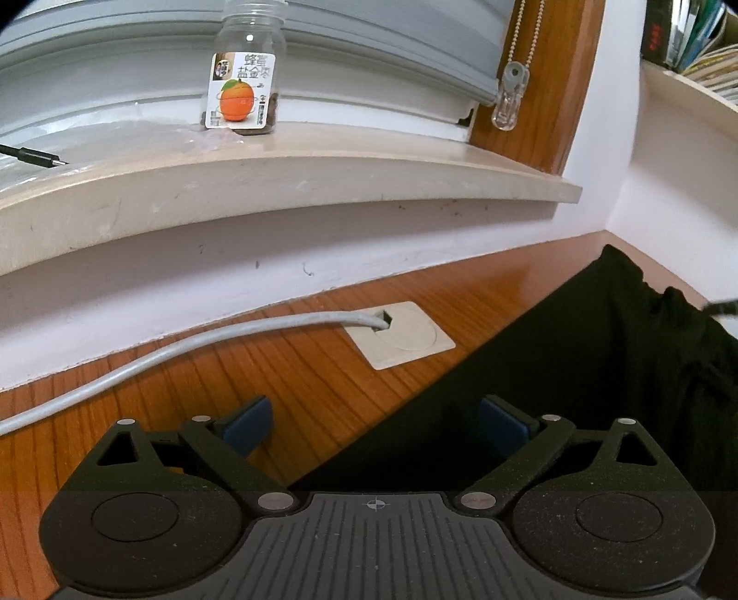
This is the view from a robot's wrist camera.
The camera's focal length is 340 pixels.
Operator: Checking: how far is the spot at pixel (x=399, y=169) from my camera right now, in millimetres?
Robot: The spot at pixel (x=399, y=169) sits about 183 millimetres away.
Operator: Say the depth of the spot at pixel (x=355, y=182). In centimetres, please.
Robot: 16.8 centimetres or so.
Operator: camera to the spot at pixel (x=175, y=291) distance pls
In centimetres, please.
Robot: I'd estimate 17.4 centimetres.
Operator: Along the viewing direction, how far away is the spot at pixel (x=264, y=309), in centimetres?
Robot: 22.2 centimetres.
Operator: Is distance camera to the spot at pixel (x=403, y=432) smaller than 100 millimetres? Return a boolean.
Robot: false
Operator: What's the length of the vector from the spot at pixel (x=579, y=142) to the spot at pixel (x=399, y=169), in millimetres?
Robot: Looks like 422 millimetres.
